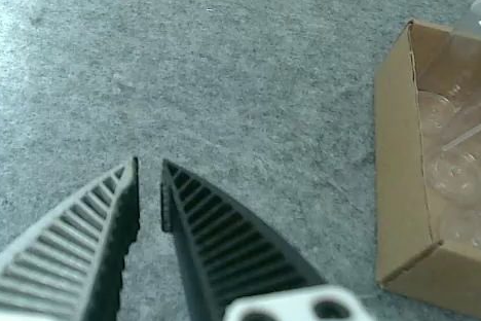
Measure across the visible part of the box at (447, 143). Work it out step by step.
Real size ≈ 17.7 cm
Edges: (447, 28), (447, 308)
Apparent size = 308 - 28 = 280 px
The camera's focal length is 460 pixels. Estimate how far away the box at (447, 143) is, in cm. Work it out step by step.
Depth = focal length · real size / apparent size = 460 · 17.7 / 280 = 29.1 cm
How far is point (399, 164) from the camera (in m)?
0.274
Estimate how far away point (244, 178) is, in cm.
29.5
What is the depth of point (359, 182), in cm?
30.3
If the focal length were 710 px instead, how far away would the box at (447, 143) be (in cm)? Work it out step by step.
Depth = focal length · real size / apparent size = 710 · 17.7 / 280 = 44.9 cm
